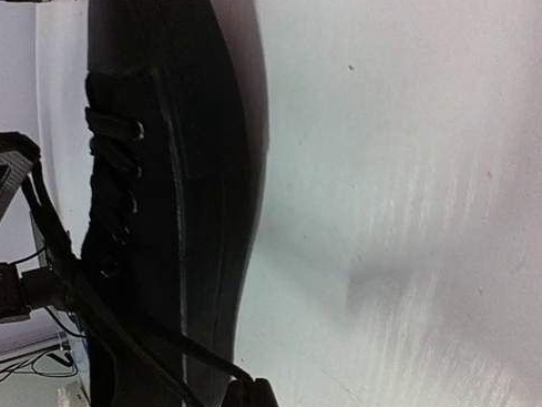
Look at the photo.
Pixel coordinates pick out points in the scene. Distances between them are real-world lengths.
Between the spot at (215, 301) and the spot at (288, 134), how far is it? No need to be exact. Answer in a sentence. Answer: The spot at (288, 134) and the spot at (215, 301) sit about 3 in from each other.
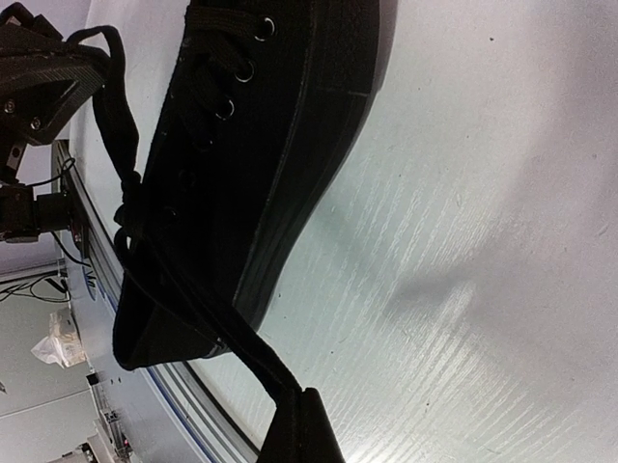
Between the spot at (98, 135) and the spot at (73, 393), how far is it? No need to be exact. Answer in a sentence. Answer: The spot at (73, 393) and the spot at (98, 135) sit about 64 in from each other.
